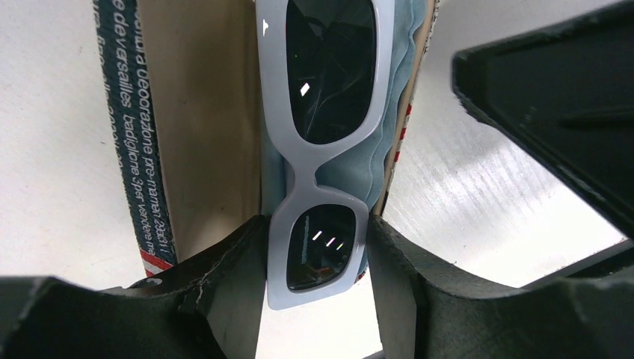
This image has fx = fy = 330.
Input: Does the case near (201, 111) sit on the left-hand side of the gripper in this picture? Answer in JSON.
Output: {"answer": true}
Input: Robot, how far are your fingertips from the sunglasses near (330, 74)? Measure in inches. Answer in JSON.
Output: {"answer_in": 2.7}
Input: What is the distance between the camera and the case near (201, 111)? Measure in inches. Answer in JSON.
Output: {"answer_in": 4.1}
